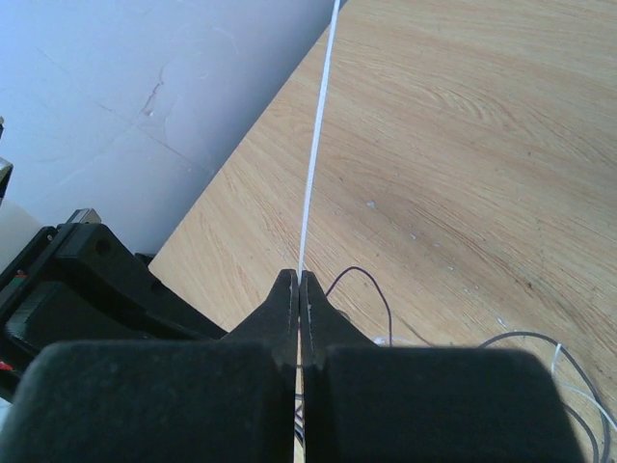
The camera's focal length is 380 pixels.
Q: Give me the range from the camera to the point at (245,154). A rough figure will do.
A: Approximately 0.61 meters
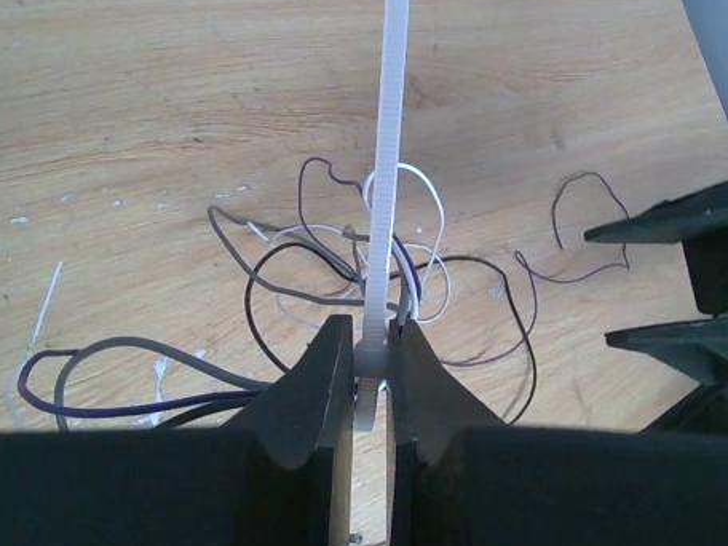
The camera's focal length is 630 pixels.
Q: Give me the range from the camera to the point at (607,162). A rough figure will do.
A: Approximately 0.61 meters
